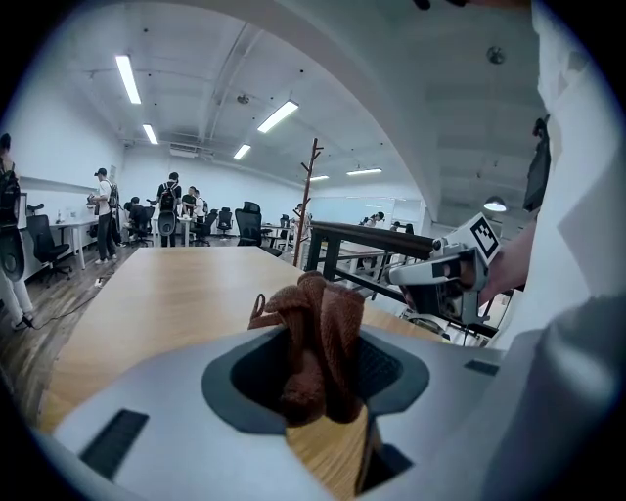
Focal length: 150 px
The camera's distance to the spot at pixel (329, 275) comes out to 30.2 in.
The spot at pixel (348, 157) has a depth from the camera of 163.4 in.
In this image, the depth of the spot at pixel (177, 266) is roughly 20.6 in.
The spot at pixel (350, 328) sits 3.3 in from the camera.
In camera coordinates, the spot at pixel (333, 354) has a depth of 3.3 in.
